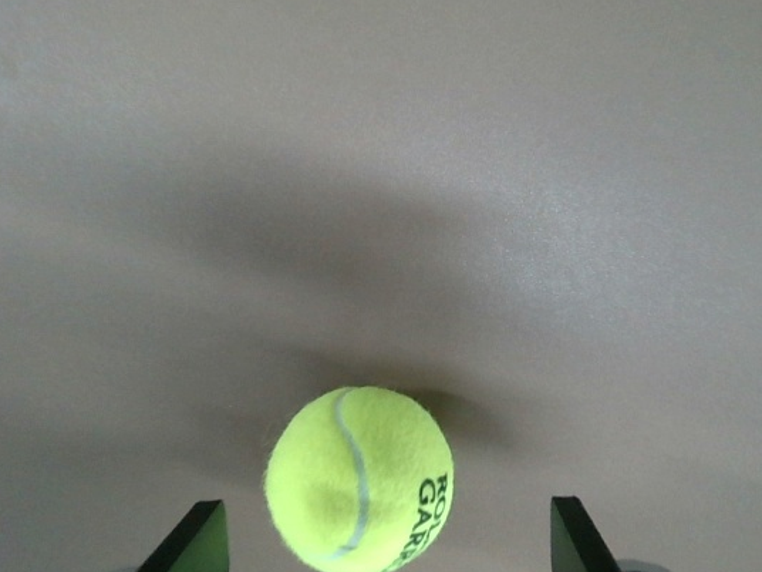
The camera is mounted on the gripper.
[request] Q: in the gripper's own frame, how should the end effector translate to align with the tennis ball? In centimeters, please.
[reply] 1.0 centimetres to the left / 0.8 centimetres up.
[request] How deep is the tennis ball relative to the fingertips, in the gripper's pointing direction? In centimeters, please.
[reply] 1.2 centimetres.
